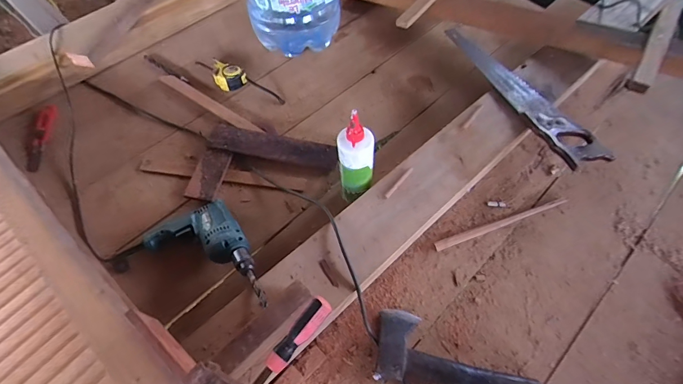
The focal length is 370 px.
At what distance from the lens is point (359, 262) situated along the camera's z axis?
624 millimetres

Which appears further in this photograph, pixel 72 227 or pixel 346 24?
pixel 346 24

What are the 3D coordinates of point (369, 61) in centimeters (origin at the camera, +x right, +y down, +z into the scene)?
(7.9, -36.5, 101.8)

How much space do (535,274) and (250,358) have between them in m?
0.543

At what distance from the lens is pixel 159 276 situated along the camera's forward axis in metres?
0.707

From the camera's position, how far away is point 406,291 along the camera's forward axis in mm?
687

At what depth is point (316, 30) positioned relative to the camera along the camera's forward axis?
992 mm

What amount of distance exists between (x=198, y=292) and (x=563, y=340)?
676 mm

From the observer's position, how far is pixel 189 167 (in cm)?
83.3

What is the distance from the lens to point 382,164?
845 millimetres

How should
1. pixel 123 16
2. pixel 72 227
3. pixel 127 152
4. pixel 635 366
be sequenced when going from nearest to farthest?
pixel 635 366, pixel 72 227, pixel 127 152, pixel 123 16

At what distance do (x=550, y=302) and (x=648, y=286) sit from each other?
0.204 metres

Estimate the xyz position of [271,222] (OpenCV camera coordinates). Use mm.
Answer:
(-149, 64, 773)

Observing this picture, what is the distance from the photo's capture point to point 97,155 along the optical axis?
847 mm

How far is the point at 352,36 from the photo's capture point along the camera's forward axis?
1.047 metres

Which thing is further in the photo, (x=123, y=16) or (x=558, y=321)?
(x=123, y=16)

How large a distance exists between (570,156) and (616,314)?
305 mm

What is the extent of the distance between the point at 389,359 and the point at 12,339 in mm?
544

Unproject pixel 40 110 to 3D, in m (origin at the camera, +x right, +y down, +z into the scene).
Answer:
(-0.724, -0.196, 0.878)

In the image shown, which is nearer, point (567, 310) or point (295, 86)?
point (567, 310)

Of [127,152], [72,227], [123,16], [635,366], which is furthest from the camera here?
[123,16]

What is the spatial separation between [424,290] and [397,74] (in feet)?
1.921

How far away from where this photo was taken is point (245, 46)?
3.370 feet
